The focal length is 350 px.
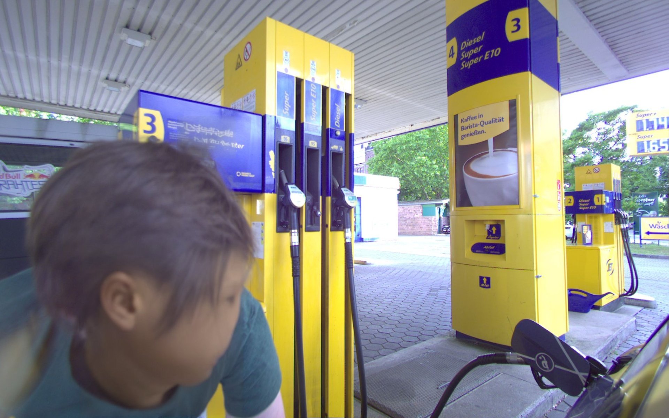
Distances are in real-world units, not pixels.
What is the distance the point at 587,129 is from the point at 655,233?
970cm

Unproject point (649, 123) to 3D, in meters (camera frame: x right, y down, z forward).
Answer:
(15.09, -3.72, 16.35)

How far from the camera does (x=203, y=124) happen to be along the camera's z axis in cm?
127

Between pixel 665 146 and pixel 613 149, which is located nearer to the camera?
pixel 665 146

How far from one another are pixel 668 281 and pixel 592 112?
18221 millimetres

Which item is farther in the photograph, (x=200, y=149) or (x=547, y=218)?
(x=547, y=218)

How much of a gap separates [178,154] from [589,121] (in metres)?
28.1

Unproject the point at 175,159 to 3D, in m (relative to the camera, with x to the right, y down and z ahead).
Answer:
(-0.54, -0.15, 1.21)

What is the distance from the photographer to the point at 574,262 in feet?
17.4

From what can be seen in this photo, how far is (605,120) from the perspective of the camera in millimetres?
22482

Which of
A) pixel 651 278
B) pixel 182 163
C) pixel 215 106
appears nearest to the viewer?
pixel 182 163

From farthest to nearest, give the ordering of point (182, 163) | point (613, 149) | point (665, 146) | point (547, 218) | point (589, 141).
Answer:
point (589, 141) > point (613, 149) > point (665, 146) > point (547, 218) > point (182, 163)

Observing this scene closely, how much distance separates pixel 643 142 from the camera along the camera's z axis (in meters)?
16.5

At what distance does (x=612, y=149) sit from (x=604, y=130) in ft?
11.2

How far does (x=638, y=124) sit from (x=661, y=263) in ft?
22.7

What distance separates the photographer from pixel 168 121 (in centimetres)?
120

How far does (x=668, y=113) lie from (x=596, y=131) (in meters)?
7.64

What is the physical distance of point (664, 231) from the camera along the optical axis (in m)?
18.1

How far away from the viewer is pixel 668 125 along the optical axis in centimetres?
1602

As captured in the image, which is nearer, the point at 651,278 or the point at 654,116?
the point at 651,278

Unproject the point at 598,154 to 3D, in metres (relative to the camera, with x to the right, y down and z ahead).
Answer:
(17.30, -3.16, 22.29)

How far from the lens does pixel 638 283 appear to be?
8.39 meters

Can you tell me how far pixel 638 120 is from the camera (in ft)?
54.3
